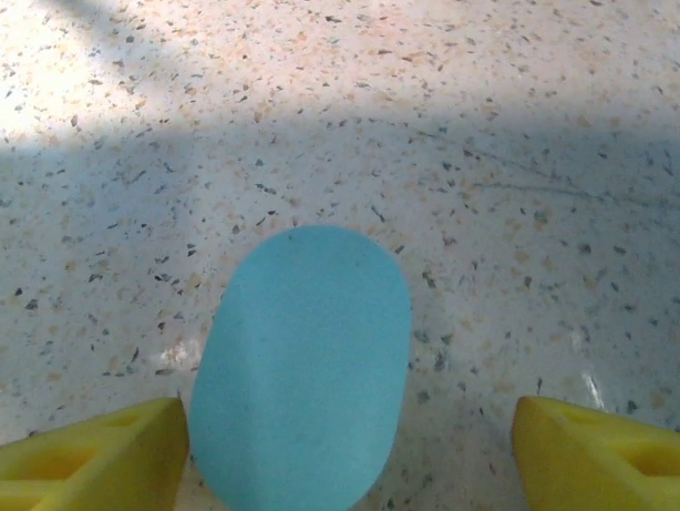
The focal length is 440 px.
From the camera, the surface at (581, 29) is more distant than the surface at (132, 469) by 83 millimetres.
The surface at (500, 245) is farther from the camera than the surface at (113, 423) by 41 millimetres.
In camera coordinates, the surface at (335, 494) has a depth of 75 millimetres.
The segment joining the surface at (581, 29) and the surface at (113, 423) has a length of 187 millimetres.
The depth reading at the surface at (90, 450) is 70 millimetres.
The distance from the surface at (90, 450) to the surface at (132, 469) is 7 millimetres.
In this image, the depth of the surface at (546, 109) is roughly 139 millimetres.
